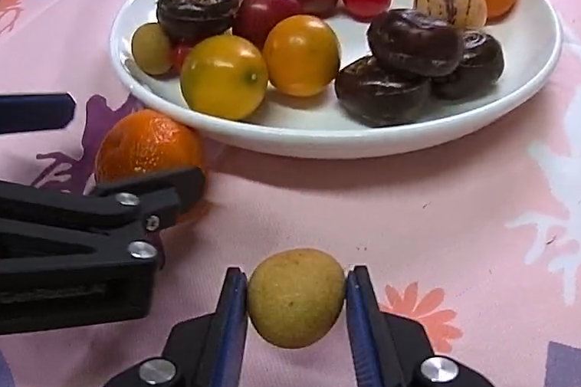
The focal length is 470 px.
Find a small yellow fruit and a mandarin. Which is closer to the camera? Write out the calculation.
Small yellow fruit: at (297, 296), depth ≈ 11.3 cm
Mandarin: at (148, 144), depth ≈ 17.5 cm
Depths: 11.3 < 17.5
Closer to the camera: small yellow fruit
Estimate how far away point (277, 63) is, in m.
0.210
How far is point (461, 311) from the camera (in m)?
0.154
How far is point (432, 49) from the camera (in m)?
0.180
